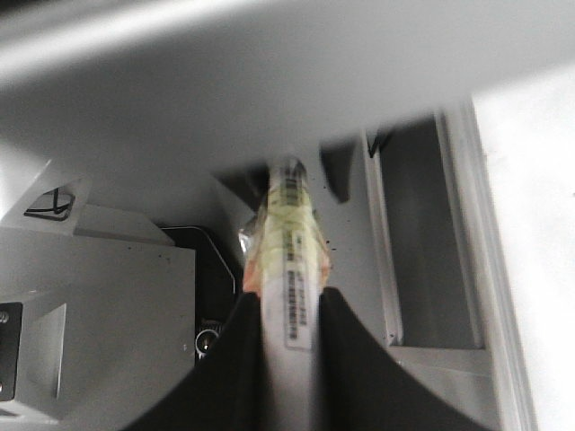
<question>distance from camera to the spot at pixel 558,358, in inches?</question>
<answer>9.0</answer>
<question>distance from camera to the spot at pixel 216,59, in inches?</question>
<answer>2.7</answer>
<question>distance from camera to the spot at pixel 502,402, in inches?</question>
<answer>9.7</answer>
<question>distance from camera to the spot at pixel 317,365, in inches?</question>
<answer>3.6</answer>
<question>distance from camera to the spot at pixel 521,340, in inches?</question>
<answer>9.7</answer>
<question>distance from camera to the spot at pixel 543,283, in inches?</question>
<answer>9.5</answer>
